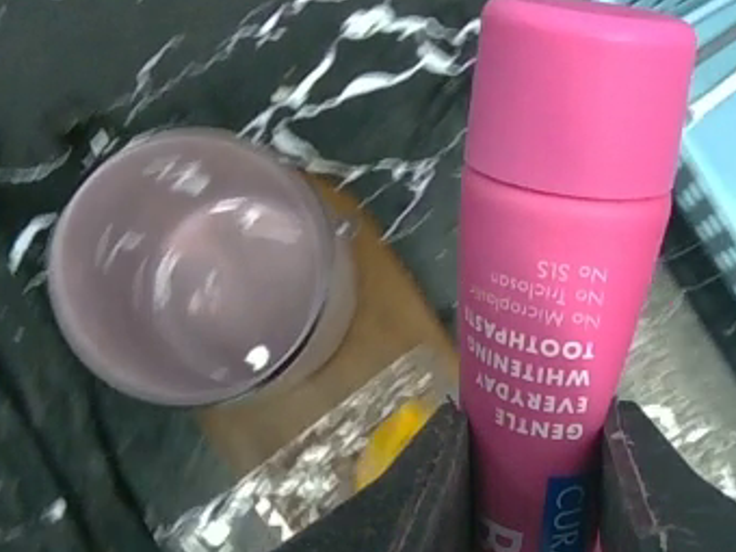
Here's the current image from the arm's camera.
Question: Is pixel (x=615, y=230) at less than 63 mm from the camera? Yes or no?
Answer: no

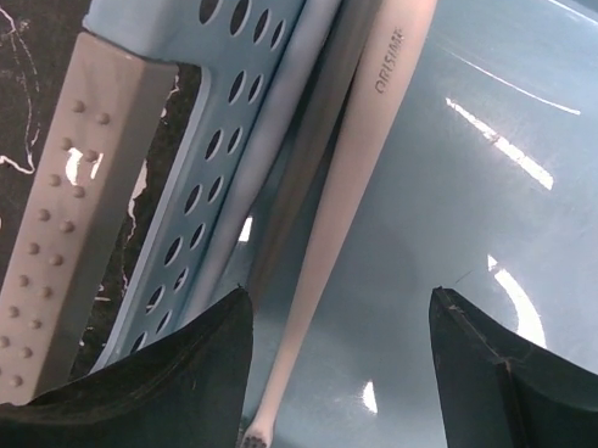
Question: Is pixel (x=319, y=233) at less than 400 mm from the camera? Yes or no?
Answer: yes

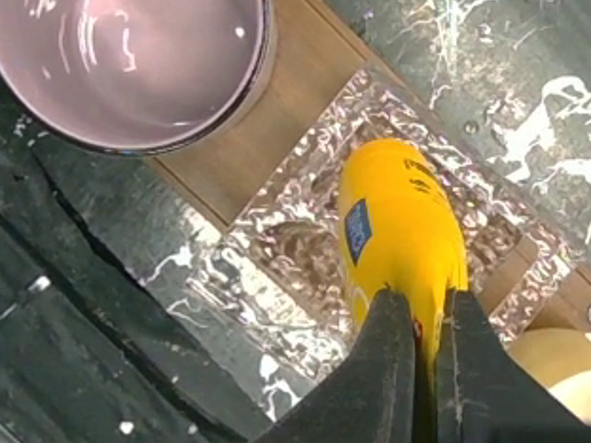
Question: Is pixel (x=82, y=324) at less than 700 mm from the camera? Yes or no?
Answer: yes

